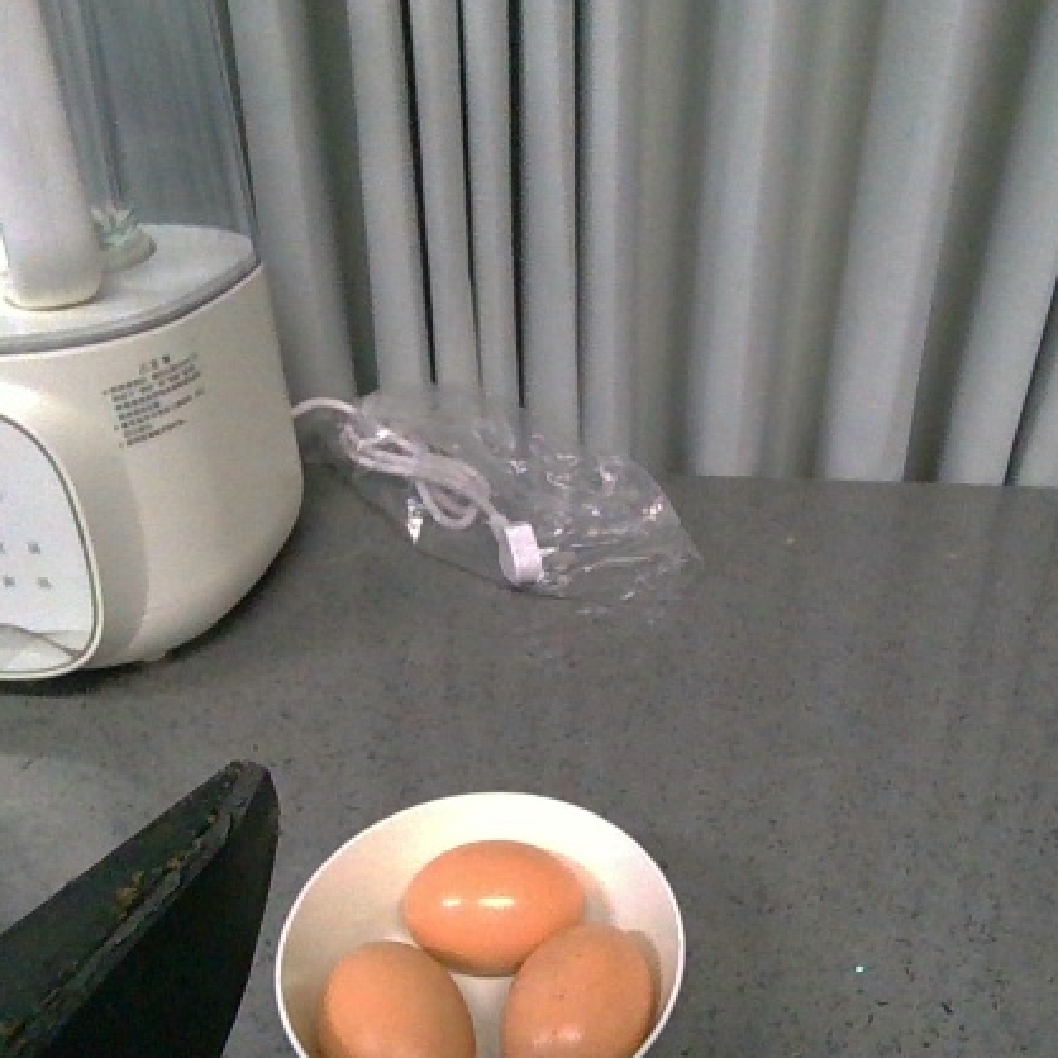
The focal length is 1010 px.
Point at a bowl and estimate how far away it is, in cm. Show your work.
Position in the image: (345, 909)
Edges: (277, 978), (682, 978)
Span in the image = 682 - 277 = 405 px
Actual span ≈ 11.7 cm
Depth = focal length × actual span / span in the image = 1010 × 11.7 / 405 = 29.2 cm
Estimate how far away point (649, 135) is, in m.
0.584
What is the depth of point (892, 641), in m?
0.516
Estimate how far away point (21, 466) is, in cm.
38.7
